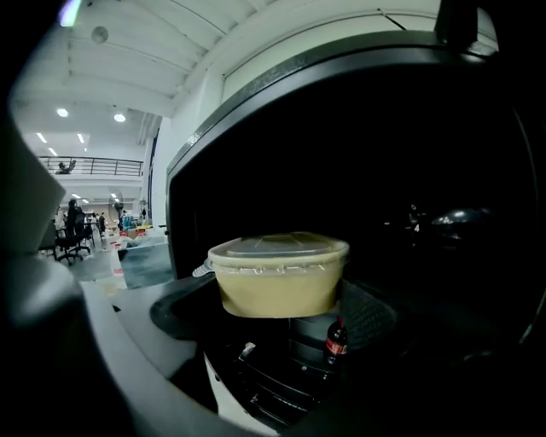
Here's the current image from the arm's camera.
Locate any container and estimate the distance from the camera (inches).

(279,275), 2.9 inches

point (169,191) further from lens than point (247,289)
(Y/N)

Y.

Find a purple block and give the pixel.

Not visible.

